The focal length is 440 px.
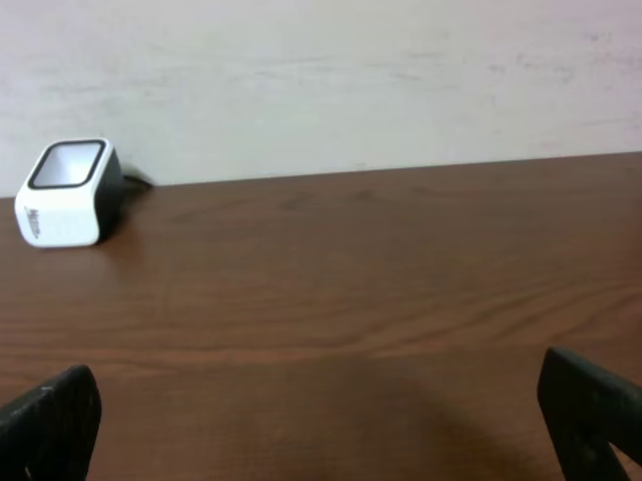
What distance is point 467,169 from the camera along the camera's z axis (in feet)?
1.97

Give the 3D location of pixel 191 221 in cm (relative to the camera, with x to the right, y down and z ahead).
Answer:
(-15.3, -2.3, 50.9)

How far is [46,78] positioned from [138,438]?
469 mm

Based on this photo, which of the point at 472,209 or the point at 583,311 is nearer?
the point at 583,311

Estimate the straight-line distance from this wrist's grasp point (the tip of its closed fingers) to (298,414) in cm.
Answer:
20.1

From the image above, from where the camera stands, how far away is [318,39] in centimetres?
51.5

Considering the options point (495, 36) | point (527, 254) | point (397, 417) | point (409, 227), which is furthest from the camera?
point (495, 36)

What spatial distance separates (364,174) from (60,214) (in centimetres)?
37.2

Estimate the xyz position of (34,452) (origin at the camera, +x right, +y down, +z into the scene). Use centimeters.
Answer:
(-4.6, 3.4, 6.8)

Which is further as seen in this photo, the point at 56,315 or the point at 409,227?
the point at 409,227

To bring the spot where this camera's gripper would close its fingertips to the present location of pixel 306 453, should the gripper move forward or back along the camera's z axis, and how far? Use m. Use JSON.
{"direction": "forward", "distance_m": 0.161}

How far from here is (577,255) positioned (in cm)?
41.6

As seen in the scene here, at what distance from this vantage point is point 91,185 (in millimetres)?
453

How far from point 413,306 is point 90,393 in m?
0.31

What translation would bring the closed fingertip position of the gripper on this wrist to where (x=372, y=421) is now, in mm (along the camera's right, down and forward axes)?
(35, 79, 178)

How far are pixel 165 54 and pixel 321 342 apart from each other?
401 millimetres

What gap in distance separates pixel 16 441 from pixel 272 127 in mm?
533

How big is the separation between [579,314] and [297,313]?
0.740ft

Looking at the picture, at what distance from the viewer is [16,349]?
34.0cm

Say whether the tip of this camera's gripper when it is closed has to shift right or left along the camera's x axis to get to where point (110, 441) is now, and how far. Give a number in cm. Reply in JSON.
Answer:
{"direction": "left", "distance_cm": 13.0}

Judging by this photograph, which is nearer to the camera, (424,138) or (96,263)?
(96,263)

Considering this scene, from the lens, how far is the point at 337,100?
555 mm

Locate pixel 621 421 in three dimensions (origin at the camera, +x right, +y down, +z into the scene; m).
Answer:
(0.049, 0.029, 0.071)

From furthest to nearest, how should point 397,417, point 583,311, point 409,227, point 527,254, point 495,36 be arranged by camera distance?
point 495,36 → point 409,227 → point 527,254 → point 583,311 → point 397,417

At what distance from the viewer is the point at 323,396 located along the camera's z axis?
29.1 centimetres

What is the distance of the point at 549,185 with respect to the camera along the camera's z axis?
0.55 meters

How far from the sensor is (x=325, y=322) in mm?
353
